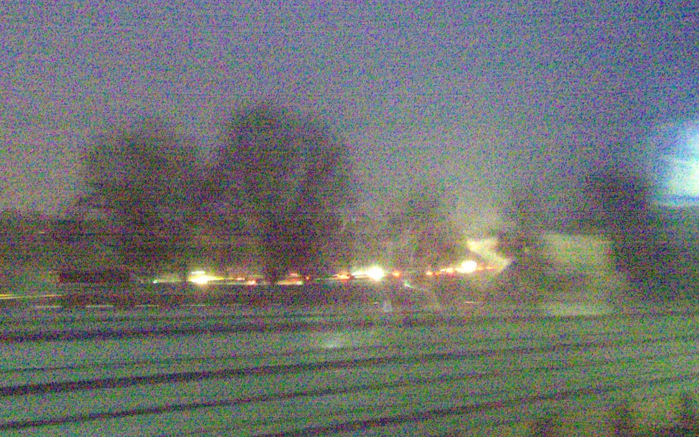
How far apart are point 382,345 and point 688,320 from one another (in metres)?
3.46

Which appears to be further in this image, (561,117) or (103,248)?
(103,248)

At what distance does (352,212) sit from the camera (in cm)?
3649

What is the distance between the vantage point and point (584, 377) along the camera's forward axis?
426 centimetres

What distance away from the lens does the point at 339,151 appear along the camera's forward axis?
1360 inches

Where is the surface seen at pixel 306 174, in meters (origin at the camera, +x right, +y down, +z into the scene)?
(-2.58, -2.46, 33.65)

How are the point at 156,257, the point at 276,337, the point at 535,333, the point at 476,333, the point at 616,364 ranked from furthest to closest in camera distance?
the point at 156,257
the point at 616,364
the point at 535,333
the point at 476,333
the point at 276,337

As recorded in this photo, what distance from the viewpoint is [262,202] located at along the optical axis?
113 ft

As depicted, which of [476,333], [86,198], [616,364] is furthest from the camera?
[86,198]

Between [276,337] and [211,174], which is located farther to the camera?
[211,174]

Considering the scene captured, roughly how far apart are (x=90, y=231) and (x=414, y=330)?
28.8m

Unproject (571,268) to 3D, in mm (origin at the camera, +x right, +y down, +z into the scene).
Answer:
(1503, 332, 4063)

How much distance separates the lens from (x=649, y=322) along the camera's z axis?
482 centimetres

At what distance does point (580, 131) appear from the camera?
4085 millimetres

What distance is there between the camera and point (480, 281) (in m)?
23.8

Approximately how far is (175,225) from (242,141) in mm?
6636

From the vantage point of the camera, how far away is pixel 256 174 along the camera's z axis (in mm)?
33587

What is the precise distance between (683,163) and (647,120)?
0.61 meters

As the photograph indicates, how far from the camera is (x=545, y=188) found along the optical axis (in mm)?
4173

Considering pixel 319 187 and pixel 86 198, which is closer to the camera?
pixel 86 198

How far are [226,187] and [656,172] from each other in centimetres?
2646

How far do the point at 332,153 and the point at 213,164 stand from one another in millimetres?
7586

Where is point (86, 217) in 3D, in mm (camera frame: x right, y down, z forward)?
(-13223, -89, 27960)
